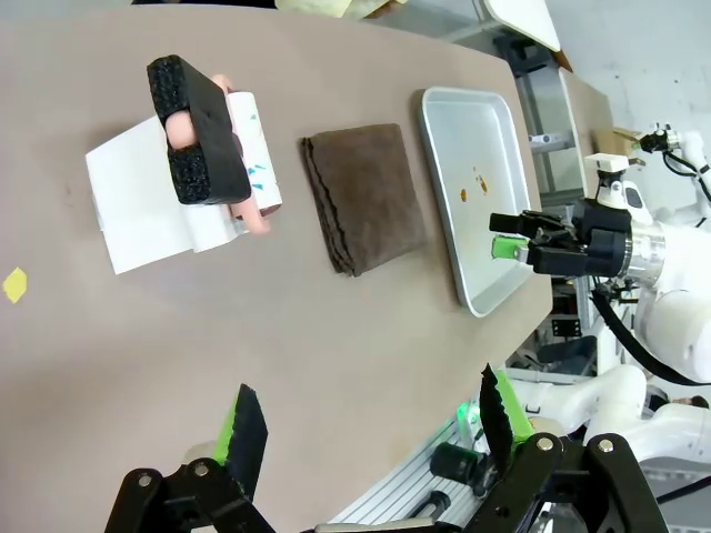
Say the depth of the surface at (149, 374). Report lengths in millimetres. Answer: 299 mm
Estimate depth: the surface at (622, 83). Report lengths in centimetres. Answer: 277.7 cm
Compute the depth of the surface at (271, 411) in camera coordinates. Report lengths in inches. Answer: 15.1 in
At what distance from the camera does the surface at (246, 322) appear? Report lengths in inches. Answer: 14.4 in
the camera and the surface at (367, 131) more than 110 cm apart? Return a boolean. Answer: false
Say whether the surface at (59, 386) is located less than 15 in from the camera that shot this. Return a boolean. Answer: true
